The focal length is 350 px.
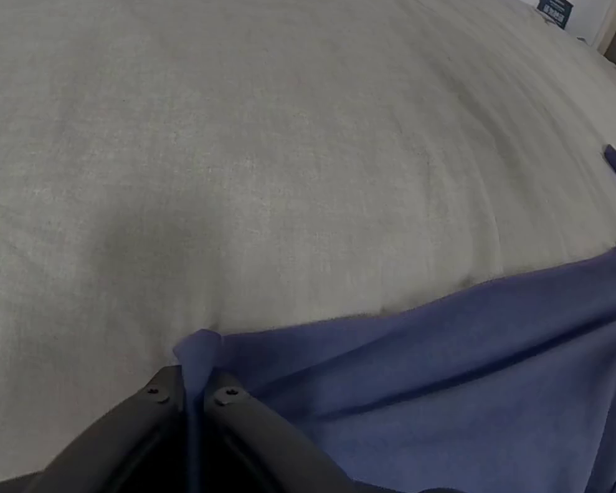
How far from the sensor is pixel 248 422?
7.6 cm

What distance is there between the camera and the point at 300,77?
188 millimetres

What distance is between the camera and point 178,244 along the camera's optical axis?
0.12m

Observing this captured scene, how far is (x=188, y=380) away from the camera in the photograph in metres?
0.09

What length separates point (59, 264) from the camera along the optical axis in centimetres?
9.6

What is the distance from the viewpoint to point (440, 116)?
0.21m

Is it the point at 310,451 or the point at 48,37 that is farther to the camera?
the point at 48,37

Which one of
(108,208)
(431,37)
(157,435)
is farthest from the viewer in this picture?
(431,37)

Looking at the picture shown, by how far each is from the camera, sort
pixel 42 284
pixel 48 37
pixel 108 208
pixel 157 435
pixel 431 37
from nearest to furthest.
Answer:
pixel 157 435 → pixel 42 284 → pixel 108 208 → pixel 48 37 → pixel 431 37

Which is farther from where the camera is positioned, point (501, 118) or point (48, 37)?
point (501, 118)

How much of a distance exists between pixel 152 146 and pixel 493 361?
0.546 ft

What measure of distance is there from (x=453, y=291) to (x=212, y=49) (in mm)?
180

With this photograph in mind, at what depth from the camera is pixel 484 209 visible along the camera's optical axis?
0.18 metres

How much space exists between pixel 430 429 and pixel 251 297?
0.08 m

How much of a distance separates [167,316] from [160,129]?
0.09 m

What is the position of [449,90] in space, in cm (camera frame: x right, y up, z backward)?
(11.1, 10.9, -23.8)

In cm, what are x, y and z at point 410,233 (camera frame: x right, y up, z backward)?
(4.4, 0.5, -15.0)

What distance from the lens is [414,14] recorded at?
1.074 feet

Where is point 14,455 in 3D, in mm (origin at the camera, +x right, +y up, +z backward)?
(-76, -64, -64)

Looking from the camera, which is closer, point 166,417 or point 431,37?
point 166,417

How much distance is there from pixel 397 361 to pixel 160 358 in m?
0.08

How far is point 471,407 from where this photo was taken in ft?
0.39

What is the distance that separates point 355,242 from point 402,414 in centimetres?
6.5
